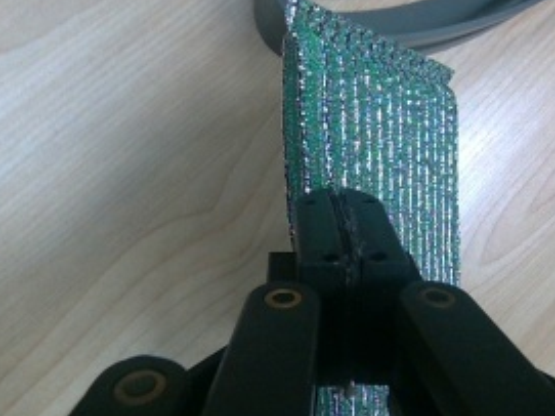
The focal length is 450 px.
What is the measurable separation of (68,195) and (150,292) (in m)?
0.055

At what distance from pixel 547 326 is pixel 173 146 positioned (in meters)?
0.218

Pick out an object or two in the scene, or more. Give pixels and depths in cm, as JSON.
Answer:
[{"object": "green perforated board", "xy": [379, 142], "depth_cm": 14.3}]

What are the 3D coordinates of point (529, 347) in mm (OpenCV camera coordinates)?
(137, 76, 234)

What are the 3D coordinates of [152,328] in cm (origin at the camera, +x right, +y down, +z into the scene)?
(-5.7, 5.5, 20.3)

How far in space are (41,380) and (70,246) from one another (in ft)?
0.197

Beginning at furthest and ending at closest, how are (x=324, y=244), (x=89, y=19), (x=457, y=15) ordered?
(x=457, y=15) → (x=89, y=19) → (x=324, y=244)

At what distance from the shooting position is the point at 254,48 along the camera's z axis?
0.207 meters

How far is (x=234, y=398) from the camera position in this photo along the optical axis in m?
0.054

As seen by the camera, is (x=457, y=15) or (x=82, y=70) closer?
(x=82, y=70)

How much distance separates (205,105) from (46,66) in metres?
0.069

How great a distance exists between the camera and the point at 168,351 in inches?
8.05

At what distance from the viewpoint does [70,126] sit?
195mm

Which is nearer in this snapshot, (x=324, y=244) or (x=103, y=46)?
(x=324, y=244)

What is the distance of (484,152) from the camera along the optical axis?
0.227 m

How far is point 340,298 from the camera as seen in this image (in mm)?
81

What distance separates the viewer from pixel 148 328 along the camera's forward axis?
0.203 meters

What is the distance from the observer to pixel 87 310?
199 millimetres
